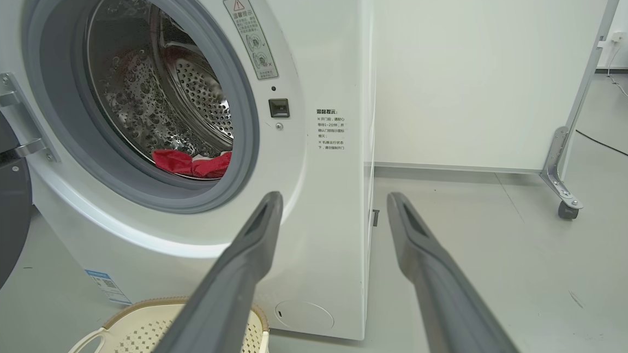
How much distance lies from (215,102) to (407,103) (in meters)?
0.561

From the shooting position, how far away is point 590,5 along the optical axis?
609mm

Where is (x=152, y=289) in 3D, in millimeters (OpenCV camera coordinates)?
(-325, 226, 528)

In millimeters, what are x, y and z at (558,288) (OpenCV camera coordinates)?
(560, 257, 560)

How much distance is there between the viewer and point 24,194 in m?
0.385

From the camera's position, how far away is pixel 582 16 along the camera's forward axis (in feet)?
2.047

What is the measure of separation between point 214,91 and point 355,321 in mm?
639

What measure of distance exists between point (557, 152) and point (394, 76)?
57.6cm

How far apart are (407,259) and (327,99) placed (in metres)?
0.212

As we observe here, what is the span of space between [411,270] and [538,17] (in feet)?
2.896

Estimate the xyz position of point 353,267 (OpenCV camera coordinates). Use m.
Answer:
(0.058, 0.134, 0.391)

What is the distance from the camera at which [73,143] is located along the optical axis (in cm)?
40.1

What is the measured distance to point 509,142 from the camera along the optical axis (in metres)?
0.825

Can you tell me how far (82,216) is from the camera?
0.449 meters

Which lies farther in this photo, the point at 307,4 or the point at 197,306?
the point at 307,4

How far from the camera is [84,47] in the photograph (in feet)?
1.337

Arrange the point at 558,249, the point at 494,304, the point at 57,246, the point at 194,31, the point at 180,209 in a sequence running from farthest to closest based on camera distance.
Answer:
the point at 57,246
the point at 558,249
the point at 494,304
the point at 180,209
the point at 194,31

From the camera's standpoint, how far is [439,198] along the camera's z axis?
2.960 ft

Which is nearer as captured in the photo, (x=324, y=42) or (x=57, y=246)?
(x=324, y=42)

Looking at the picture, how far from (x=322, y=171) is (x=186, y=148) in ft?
1.671

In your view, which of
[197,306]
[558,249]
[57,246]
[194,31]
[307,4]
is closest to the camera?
[197,306]

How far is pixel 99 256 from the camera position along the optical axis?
0.504 m

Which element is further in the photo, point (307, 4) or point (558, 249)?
point (558, 249)
